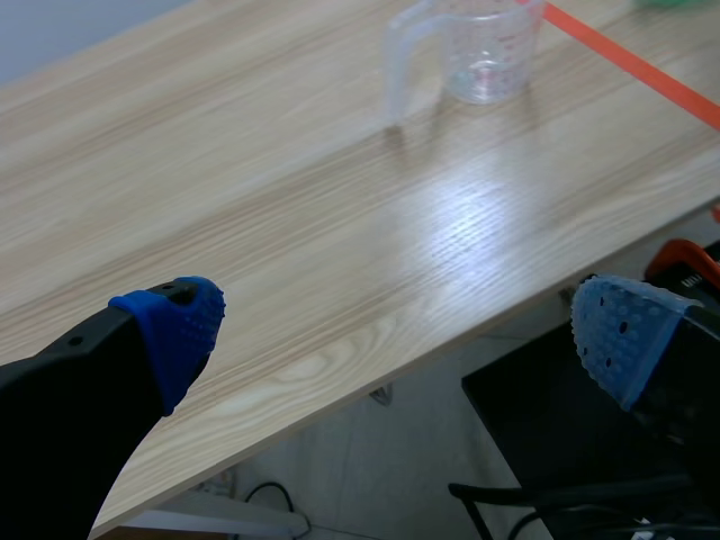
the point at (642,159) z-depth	31.9 cm
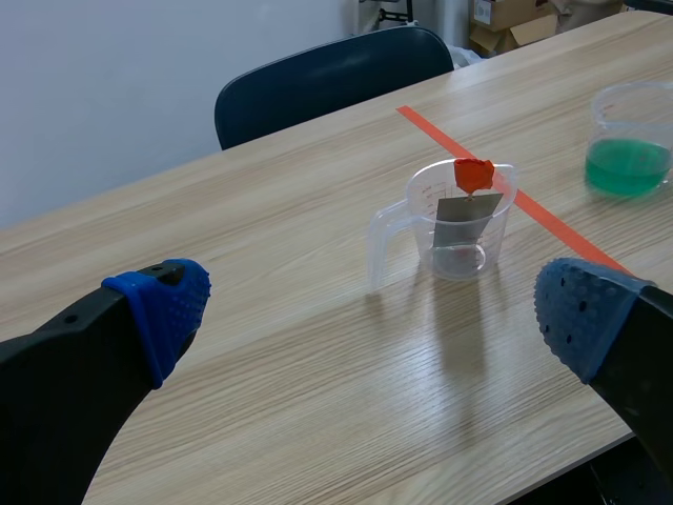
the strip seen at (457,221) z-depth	33.0 cm
